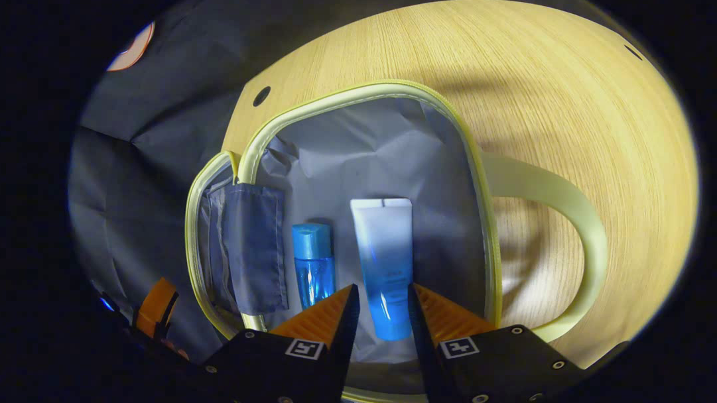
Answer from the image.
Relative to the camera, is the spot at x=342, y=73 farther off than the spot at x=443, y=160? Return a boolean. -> True
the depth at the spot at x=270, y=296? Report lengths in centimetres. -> 18.1
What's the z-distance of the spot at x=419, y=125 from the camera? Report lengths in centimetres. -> 14.2
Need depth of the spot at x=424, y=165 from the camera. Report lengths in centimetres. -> 15.4
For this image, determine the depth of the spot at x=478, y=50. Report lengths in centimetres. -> 14.5
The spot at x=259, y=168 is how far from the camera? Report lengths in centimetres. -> 19.3
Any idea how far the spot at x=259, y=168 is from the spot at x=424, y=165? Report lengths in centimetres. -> 15.5
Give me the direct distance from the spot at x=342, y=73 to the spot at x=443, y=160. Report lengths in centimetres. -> 20.0
